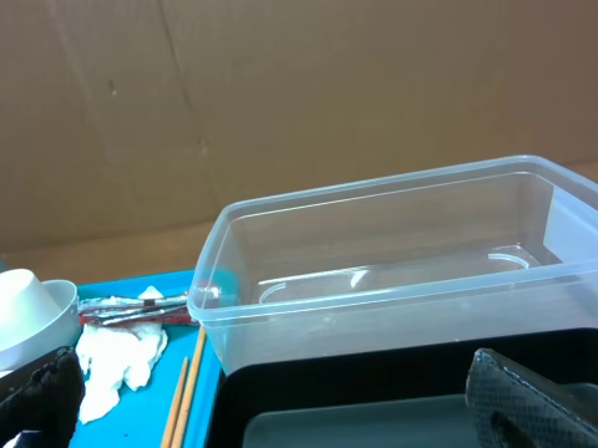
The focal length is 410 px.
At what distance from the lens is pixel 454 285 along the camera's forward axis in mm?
263

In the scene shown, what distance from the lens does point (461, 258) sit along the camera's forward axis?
1.429 feet

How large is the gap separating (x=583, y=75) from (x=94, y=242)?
75.7 cm

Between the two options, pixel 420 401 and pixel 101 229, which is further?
pixel 101 229

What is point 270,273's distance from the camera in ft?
1.49

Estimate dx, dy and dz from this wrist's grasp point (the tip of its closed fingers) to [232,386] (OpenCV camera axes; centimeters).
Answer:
(-4.0, 7.9, 18.4)

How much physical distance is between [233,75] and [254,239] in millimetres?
251

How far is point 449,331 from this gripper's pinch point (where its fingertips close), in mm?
220

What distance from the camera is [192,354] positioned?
1.188 ft

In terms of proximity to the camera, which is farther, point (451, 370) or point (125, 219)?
point (125, 219)

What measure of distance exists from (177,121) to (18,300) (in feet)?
1.05

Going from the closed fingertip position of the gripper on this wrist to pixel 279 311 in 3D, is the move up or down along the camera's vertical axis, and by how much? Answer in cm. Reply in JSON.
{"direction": "down", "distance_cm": 2.3}

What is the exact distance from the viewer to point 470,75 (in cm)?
54.8

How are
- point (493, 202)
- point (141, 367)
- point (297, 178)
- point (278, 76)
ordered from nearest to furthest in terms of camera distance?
1. point (141, 367)
2. point (493, 202)
3. point (278, 76)
4. point (297, 178)

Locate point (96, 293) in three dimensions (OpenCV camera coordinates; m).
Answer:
(-0.249, 0.085, 0.479)

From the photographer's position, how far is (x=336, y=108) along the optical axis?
56.8 centimetres

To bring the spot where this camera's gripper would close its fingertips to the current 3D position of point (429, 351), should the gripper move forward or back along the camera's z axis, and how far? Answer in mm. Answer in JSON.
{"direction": "forward", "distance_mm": 179}

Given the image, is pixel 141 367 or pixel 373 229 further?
pixel 373 229

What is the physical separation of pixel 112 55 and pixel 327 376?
0.50 meters

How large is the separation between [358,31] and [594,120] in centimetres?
34.9

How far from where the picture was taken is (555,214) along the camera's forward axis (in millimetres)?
373

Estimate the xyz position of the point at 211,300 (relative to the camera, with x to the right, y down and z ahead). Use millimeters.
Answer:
(-67, 58, 305)

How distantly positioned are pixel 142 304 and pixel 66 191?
1.150 feet

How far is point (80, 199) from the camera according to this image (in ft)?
2.07

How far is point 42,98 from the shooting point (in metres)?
0.56

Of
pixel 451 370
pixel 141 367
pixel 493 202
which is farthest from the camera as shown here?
pixel 493 202

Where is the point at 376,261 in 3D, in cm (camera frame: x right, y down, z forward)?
(8.4, 4.1, 44.9)
